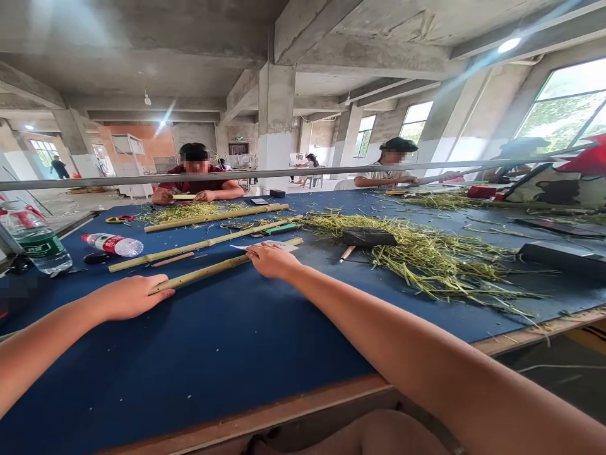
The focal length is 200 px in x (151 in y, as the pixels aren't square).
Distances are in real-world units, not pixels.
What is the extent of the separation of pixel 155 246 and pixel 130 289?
1.018 ft

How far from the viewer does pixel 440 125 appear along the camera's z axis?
218.98 inches

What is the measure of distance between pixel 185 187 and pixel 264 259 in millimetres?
1136

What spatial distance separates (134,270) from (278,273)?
1.165 feet

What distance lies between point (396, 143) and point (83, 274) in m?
2.255

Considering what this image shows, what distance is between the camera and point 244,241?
1.959ft

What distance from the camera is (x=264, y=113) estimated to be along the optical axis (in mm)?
3366

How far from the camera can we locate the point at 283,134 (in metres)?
3.811

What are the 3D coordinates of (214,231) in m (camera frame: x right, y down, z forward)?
(-0.311, 0.019, 0.655)

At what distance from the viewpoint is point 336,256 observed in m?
0.568

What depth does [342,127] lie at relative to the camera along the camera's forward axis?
821.5cm

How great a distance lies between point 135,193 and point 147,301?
18.831ft

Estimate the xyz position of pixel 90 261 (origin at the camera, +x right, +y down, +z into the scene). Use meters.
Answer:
(-0.535, 0.118, 0.373)

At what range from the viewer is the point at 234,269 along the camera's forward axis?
438 mm

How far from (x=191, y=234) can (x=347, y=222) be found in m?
0.561

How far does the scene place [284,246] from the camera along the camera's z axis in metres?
0.542

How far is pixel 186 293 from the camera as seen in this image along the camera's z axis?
34.0 centimetres

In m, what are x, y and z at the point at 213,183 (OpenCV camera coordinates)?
(-0.641, -0.430, 1.332)
